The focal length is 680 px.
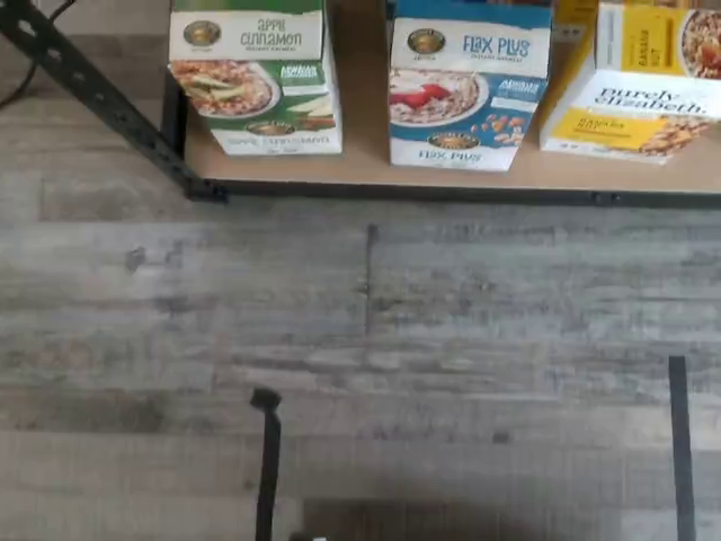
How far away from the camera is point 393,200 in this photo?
0.805 meters

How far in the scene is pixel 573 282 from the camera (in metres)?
0.784

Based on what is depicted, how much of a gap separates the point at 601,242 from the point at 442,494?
340 mm

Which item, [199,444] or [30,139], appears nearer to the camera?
[199,444]

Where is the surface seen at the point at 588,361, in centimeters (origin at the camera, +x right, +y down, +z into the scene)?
(24.7, 8.8, 77.1)

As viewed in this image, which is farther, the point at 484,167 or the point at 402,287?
the point at 402,287

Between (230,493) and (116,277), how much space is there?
28.6 centimetres

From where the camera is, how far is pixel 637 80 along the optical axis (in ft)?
1.766

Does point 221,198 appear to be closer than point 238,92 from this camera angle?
No

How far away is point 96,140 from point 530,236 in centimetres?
53.8

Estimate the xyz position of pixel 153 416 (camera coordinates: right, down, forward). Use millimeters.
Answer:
(-251, 155, 791)

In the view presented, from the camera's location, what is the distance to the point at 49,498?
2.575 ft

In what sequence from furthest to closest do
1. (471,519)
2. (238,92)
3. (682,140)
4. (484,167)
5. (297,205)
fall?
1. (297,205)
2. (471,519)
3. (484,167)
4. (682,140)
5. (238,92)

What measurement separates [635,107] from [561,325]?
0.276m

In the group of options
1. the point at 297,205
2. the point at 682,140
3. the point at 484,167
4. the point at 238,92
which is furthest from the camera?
the point at 297,205

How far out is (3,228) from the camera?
0.830m

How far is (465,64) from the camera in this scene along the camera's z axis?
0.530 meters

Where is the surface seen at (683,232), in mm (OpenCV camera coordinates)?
(360, -58, 786)

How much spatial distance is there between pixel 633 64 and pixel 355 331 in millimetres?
409

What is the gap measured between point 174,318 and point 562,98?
19.40 inches

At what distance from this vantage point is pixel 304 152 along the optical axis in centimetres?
72.1

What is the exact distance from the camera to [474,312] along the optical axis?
0.785m

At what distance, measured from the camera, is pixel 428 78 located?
1.773ft
